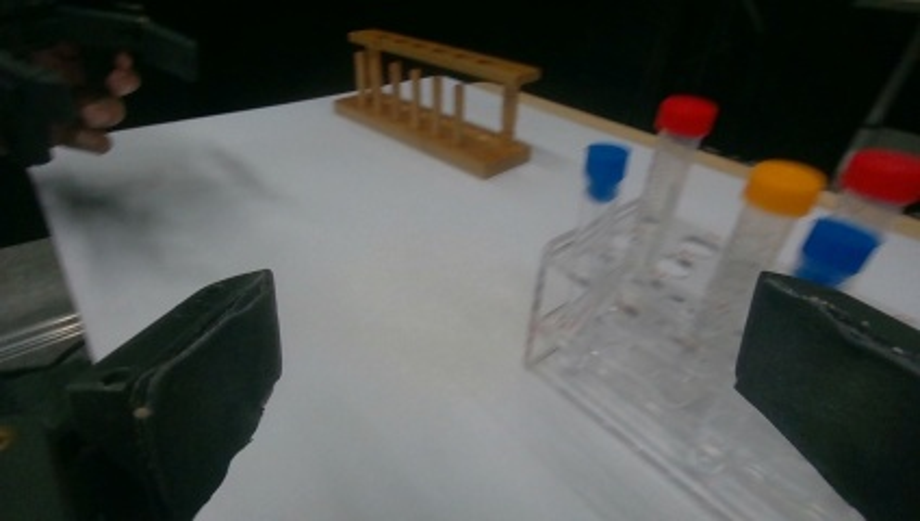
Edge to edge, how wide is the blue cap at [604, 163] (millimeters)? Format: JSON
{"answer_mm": 13}
